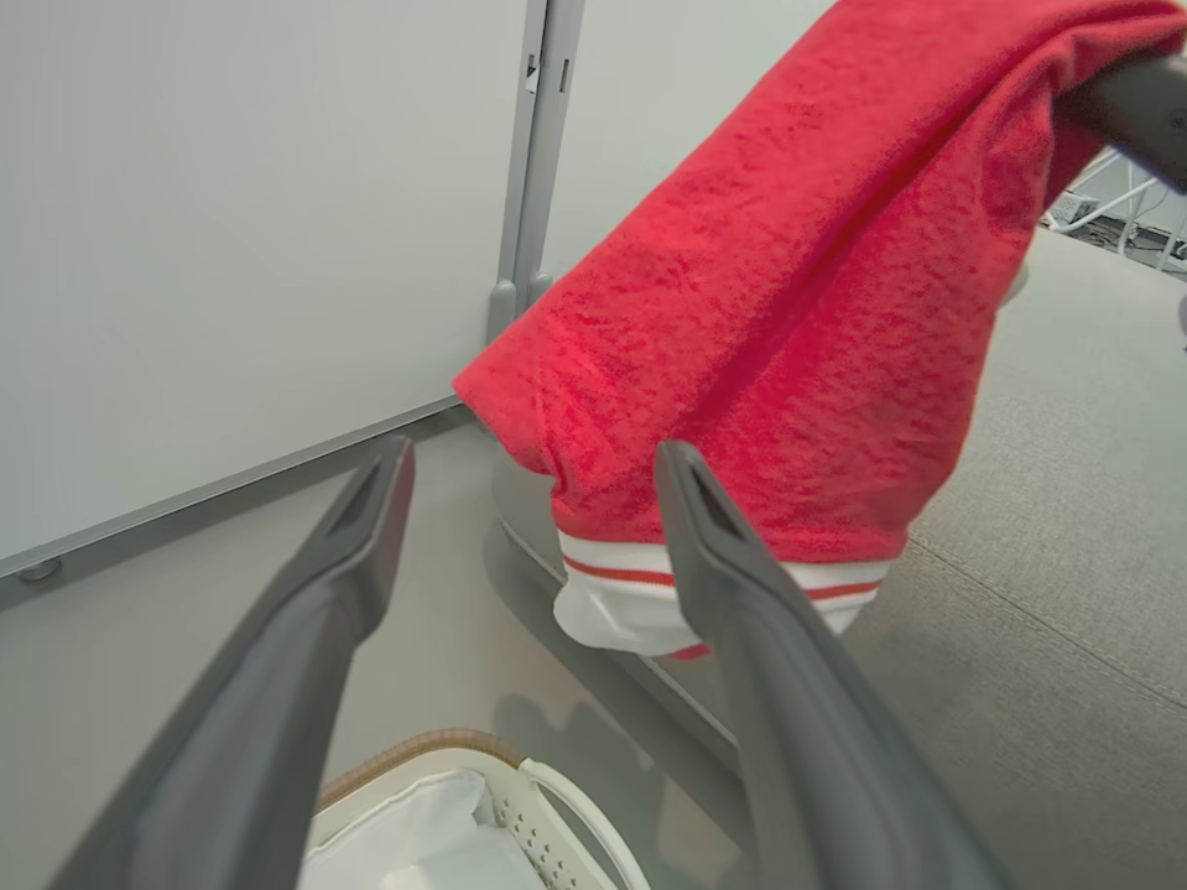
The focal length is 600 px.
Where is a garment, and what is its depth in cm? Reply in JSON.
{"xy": [790, 308], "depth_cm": 15.7}
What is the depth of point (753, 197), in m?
0.153
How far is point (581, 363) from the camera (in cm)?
17.3
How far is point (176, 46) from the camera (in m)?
0.430
